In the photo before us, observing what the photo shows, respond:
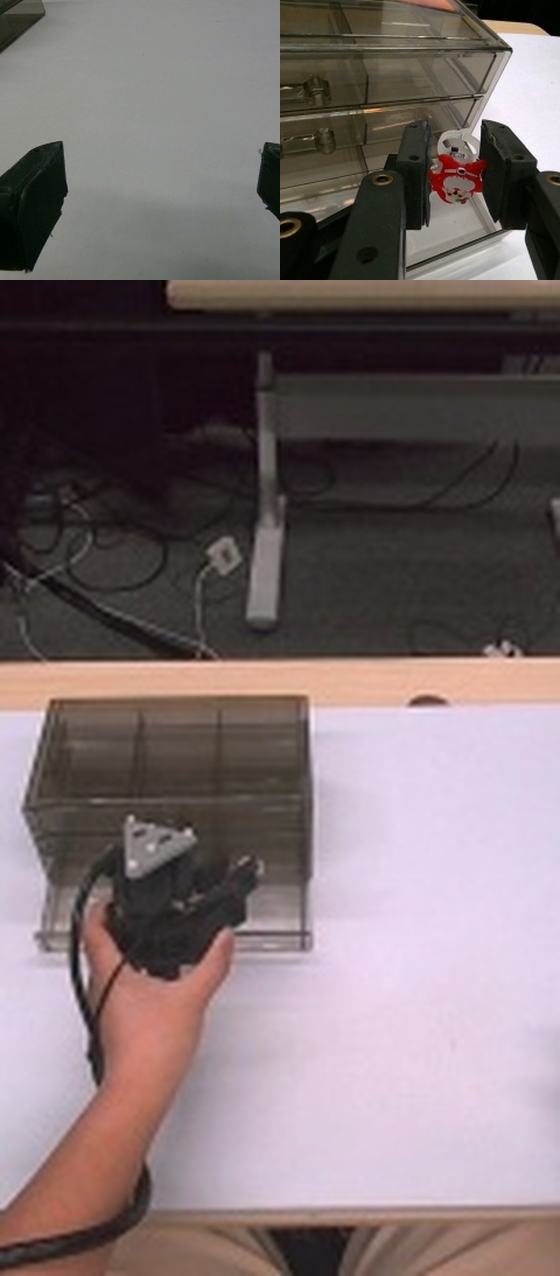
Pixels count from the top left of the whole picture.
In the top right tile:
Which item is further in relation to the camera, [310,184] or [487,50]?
[310,184]

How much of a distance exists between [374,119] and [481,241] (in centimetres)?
9.2

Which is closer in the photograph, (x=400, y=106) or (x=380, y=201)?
(x=380, y=201)

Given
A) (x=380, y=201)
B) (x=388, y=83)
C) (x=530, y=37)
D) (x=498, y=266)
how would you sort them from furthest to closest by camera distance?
1. (x=530, y=37)
2. (x=498, y=266)
3. (x=388, y=83)
4. (x=380, y=201)

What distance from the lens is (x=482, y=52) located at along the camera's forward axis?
0.447ft

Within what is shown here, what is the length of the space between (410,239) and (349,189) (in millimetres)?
53

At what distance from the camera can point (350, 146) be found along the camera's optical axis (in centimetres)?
15.6

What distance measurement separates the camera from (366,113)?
0.141 m

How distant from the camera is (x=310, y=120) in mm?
130

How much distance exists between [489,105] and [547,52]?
8.40 inches

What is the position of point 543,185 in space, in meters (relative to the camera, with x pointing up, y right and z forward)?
(-0.013, 0.034, 0.068)

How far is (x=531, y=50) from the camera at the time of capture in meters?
0.396

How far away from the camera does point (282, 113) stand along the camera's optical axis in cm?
11.9

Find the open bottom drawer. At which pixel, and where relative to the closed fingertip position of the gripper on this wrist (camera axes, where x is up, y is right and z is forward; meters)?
(447, 232), offset (-0.061, 0.001, 0.060)

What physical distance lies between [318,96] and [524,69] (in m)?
0.316

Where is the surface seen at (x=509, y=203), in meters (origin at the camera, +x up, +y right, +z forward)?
(-0.020, 0.029, 0.079)

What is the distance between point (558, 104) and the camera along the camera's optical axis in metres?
0.307

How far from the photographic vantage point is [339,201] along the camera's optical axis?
0.170m
